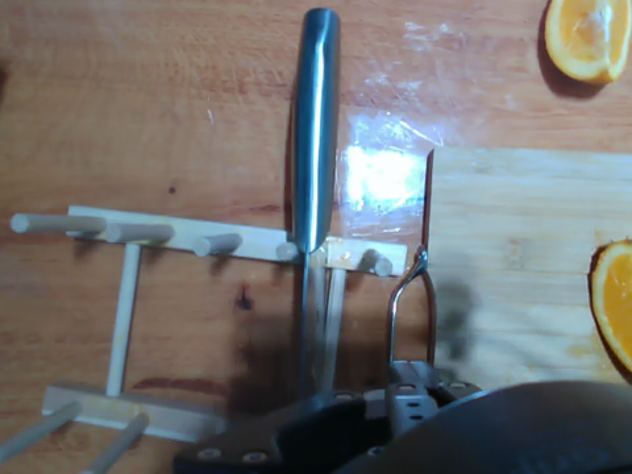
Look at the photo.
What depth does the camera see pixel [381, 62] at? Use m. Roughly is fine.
0.38
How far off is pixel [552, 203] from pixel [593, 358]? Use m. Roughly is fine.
0.10
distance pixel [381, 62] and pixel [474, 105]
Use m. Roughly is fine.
0.07
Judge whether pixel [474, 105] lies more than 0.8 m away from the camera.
No.
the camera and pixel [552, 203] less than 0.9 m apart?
Yes.
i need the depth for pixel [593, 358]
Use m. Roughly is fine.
0.36
